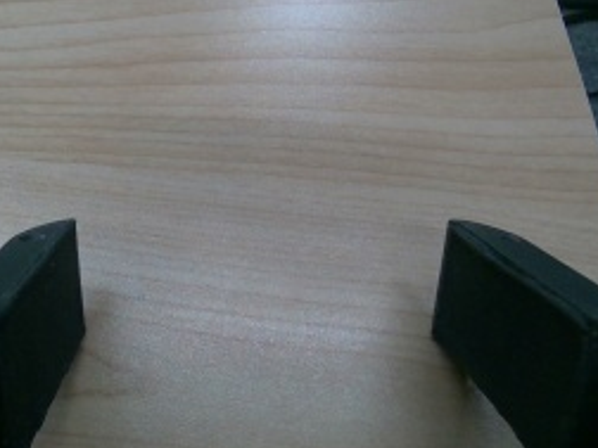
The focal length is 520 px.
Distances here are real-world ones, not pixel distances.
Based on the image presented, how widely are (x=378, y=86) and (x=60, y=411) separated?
0.109 meters

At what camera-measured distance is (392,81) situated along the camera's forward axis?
14.2 centimetres

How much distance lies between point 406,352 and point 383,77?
0.074 meters

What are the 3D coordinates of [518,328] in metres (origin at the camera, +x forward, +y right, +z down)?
(0.076, 0.029, 0.014)

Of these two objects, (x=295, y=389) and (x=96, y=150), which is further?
(x=96, y=150)

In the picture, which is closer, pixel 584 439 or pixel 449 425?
pixel 584 439

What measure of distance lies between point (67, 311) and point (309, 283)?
50mm

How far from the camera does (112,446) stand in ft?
0.292

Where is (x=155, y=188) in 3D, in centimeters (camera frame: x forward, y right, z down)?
(11.6, -3.3, -0.8)

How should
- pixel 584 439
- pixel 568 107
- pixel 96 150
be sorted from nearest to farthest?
1. pixel 584 439
2. pixel 96 150
3. pixel 568 107

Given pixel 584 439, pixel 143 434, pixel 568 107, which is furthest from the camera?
pixel 568 107

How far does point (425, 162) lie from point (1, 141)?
4.09 inches

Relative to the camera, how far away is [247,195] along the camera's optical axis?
119 mm

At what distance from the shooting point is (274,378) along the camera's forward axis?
0.100 m

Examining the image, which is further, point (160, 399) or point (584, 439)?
point (160, 399)

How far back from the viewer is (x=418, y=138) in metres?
0.133

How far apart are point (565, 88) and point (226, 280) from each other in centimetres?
10.5

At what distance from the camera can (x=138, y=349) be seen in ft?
0.322

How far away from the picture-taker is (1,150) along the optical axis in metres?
0.116

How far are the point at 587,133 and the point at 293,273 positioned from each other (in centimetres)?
8.5

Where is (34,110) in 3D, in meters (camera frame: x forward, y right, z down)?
(0.123, -0.067, -0.029)

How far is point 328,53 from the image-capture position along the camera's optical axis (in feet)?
0.475

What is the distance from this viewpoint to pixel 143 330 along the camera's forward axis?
100mm
